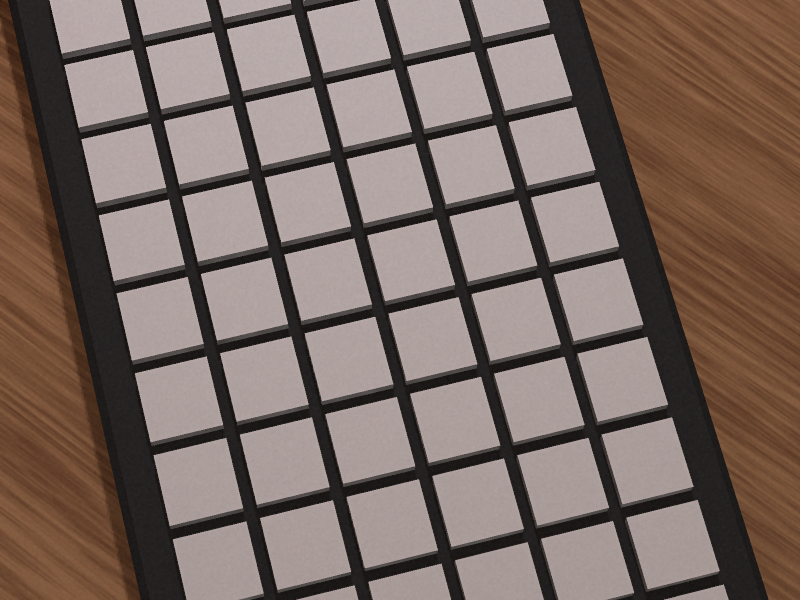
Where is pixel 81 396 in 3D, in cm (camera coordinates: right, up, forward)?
(-7.2, -2.2, 49.0)

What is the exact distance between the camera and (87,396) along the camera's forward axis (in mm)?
490

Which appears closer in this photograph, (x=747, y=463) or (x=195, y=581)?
(x=195, y=581)

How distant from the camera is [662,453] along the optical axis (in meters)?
0.471

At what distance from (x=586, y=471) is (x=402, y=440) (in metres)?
0.040

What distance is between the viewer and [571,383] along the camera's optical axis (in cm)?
47.6

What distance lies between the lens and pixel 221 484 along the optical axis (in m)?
0.466

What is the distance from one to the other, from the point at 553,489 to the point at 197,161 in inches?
4.29

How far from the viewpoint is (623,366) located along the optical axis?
478mm

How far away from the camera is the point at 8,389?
0.490 m

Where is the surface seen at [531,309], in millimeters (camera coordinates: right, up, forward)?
(29, -2, 481)

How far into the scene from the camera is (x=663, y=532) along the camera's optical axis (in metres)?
0.466

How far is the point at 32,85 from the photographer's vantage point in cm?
50.0

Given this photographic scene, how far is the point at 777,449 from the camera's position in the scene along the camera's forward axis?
0.490 metres

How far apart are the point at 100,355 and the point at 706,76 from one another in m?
0.159

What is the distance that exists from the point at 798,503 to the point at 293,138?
5.51 inches

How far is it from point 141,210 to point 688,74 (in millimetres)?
135

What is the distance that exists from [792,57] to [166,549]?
0.191m

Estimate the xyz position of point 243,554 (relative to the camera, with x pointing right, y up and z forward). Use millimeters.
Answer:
(-33, -54, 462)
